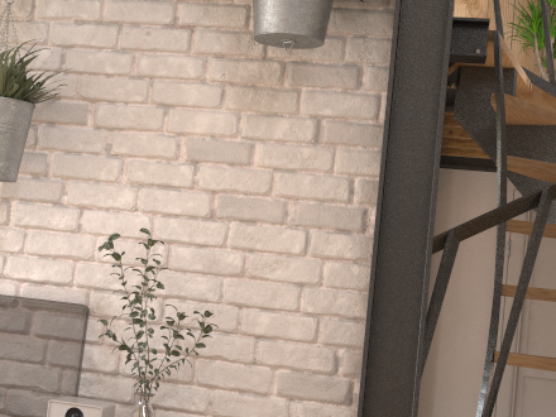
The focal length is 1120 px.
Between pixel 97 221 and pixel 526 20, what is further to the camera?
pixel 526 20

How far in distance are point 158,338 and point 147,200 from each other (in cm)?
36

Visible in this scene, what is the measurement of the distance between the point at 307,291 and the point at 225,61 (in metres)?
0.63

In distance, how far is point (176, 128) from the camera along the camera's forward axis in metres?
2.92

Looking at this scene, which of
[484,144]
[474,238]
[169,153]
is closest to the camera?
[169,153]

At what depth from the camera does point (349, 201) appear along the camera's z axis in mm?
2852

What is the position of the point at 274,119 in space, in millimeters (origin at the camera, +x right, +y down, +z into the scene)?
(-9, -229, 2891)

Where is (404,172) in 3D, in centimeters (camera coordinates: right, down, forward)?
(31, -9, 280)

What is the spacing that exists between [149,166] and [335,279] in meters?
0.56

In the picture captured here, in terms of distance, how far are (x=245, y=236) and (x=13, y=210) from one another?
0.64 metres

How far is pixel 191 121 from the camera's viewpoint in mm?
2919

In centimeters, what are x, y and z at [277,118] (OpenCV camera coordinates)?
(0, -23, 289)

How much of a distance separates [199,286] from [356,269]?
0.40 m

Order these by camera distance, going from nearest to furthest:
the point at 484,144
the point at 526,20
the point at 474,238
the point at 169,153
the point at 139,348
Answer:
the point at 139,348
the point at 169,153
the point at 484,144
the point at 526,20
the point at 474,238

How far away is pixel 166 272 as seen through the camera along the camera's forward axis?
9.51ft

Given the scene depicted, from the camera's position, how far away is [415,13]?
2828 millimetres

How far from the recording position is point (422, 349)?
2.71 m

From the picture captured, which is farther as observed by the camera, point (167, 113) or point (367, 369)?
point (167, 113)

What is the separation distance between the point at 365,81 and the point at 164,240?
25.7 inches

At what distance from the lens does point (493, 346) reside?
3946mm

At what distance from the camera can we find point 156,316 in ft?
9.49

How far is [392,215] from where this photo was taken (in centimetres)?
280
